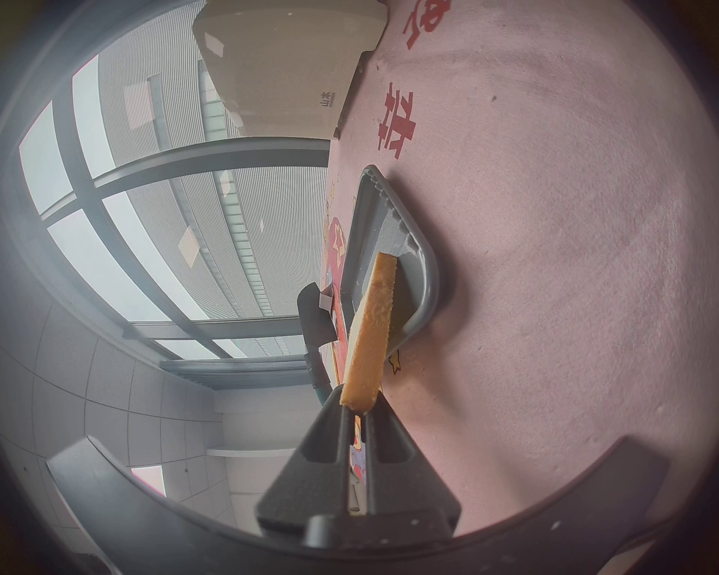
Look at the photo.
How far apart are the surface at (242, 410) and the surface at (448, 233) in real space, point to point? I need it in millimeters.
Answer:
4219 mm
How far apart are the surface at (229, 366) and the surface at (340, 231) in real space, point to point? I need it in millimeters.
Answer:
2484 mm
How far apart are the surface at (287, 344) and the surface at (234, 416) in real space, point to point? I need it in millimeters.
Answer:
2237 mm
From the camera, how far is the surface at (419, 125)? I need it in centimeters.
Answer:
7.4 cm
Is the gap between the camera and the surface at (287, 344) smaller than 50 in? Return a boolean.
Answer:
false
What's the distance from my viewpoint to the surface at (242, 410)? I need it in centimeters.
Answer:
286.9 cm
